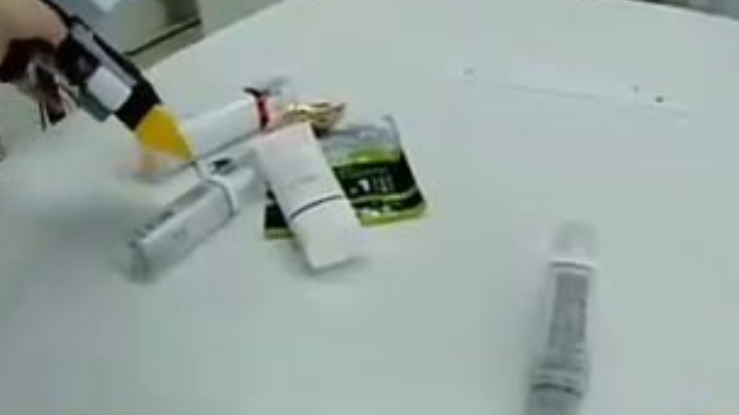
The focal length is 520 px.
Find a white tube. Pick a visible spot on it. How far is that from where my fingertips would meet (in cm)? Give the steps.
Where the fingertips would meet: at (436, 411), depth ≈ 12.8 cm
White tube: at (289, 157), depth ≈ 40.6 cm
Forward = object depth − fingertip depth = 40.6 − 12.8 = 27.8 cm
Right of the fingertips ≈ -9.4 cm
Down from the fingertips ≈ -9.0 cm
Straight-line distance = √(forward² + right² + down²) = √(27.8² + (-9.4)² + (-9.0)²) = 30.7 cm
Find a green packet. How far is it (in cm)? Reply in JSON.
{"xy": [364, 152], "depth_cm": 44.2}
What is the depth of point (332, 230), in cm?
32.8
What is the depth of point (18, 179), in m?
0.466
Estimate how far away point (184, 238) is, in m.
0.346
